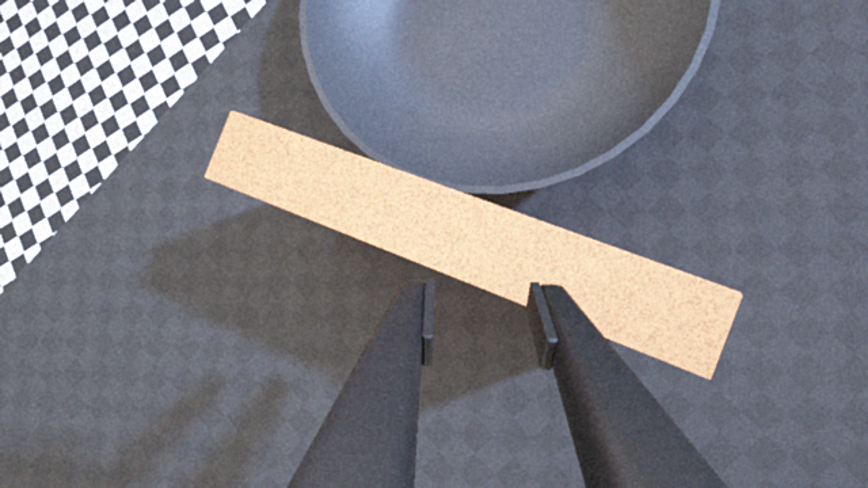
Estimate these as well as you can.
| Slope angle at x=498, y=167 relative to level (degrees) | 45 |
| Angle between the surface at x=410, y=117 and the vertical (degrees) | 56 |
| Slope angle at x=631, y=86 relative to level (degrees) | 42 |
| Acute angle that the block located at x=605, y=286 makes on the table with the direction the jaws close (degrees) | 20 |
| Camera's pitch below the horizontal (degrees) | 79 |
